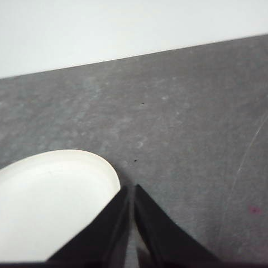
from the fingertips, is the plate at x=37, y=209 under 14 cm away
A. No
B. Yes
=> A. No
